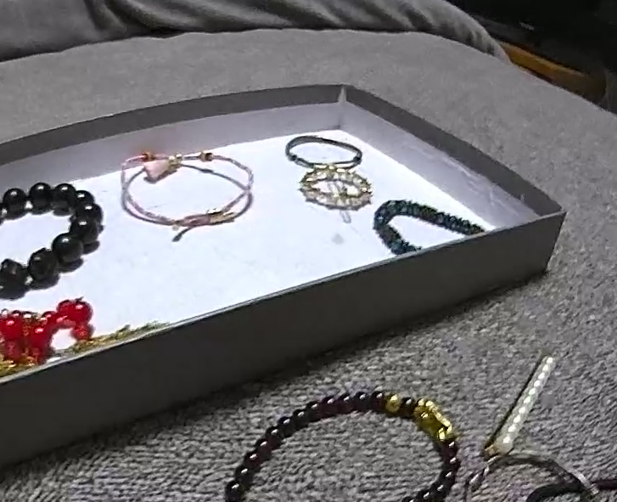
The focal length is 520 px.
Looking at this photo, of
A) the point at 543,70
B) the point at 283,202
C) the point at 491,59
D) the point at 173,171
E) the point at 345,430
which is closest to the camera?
the point at 345,430

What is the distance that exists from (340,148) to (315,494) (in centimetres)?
25.3

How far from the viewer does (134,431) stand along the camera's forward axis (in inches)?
5.80

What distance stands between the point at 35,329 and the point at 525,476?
179 mm

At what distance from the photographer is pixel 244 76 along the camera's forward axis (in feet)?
1.649

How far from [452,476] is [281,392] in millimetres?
63

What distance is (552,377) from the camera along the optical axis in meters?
0.192

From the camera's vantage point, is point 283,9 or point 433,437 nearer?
point 433,437

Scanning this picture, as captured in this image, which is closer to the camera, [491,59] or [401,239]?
[401,239]

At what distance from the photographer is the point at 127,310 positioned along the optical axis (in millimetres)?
197

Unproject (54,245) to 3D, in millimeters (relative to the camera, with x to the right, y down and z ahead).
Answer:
(-110, -6, 212)

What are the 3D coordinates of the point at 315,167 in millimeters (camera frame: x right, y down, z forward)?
(5, -51, 317)

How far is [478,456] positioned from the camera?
0.156 metres

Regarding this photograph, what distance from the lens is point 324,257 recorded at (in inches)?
9.44

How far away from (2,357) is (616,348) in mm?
259

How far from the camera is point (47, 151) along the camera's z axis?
270 millimetres

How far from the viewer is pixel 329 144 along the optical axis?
35.1cm

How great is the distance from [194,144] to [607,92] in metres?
1.565

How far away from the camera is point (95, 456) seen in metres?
0.138

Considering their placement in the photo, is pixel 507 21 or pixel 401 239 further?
pixel 507 21

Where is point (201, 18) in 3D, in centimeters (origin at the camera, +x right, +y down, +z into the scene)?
(-13.4, -34.0, 68.9)

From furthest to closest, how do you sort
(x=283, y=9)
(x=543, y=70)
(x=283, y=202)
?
1. (x=543, y=70)
2. (x=283, y=9)
3. (x=283, y=202)
